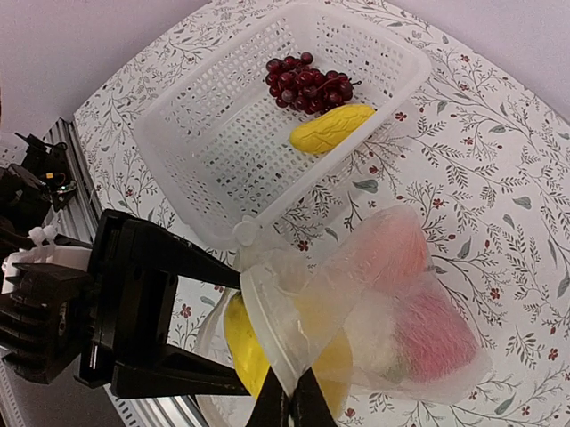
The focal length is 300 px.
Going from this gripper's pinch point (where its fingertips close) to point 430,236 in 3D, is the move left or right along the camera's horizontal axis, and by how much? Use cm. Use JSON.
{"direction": "right", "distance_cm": 17.7}

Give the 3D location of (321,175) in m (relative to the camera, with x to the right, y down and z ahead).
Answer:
(0.035, -0.035, 0.293)

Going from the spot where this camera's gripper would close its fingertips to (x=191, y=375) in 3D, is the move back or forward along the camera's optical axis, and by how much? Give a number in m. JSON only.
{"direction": "forward", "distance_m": 0.043}

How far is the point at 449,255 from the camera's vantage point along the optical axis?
332mm

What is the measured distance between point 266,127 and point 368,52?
0.624 feet

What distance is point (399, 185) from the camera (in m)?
0.377

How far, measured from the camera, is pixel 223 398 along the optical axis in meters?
0.333

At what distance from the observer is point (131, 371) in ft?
0.405

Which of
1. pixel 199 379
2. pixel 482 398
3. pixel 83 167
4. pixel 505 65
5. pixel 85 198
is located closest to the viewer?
pixel 199 379

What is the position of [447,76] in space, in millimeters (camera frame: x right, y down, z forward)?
(265, -223, 417)

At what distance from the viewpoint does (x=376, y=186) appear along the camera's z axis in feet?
1.261

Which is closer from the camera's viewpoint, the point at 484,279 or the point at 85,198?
the point at 484,279

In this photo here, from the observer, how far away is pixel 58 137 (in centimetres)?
62.0

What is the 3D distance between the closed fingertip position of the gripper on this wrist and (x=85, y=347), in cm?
11.5

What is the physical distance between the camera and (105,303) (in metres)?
0.131

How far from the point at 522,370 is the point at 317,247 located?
0.315 m

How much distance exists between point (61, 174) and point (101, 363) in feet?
1.859

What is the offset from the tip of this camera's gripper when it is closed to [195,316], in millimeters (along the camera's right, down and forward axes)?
(-123, 88, 286)

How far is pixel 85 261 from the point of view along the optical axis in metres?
0.147

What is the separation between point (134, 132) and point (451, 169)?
43.8 centimetres

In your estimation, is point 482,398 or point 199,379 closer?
point 199,379

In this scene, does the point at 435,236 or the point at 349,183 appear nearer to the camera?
the point at 435,236

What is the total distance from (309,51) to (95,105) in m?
0.527

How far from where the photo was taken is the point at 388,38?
1.106ft

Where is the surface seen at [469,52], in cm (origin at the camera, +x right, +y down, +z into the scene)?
(32.8, -28.4, 42.3)

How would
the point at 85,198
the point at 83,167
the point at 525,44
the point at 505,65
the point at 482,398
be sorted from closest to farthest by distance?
the point at 482,398
the point at 525,44
the point at 505,65
the point at 85,198
the point at 83,167

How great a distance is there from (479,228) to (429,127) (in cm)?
16.0
